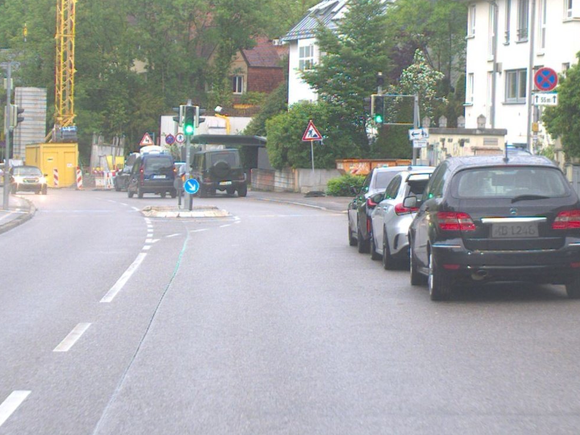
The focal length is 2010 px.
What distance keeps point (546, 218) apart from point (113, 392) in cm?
917

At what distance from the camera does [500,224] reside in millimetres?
21810

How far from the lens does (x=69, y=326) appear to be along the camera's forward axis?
1924cm

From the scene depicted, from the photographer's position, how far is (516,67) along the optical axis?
78698 mm

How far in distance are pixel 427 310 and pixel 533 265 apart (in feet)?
5.10

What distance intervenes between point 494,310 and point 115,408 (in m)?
8.71

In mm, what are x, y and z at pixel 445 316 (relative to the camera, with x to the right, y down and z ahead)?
(1572, 996, 20365)

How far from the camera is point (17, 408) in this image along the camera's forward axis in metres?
12.9

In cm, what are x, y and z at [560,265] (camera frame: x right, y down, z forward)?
(293, 51, 2184)

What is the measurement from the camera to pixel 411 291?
24.5 metres

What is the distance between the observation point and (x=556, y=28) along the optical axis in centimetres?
7389

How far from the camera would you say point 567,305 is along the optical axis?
2180cm

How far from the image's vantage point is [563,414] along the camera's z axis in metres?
12.5

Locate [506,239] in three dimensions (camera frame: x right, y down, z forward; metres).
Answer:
(2.33, 0.23, 21.67)

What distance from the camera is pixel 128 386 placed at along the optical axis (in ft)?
46.5
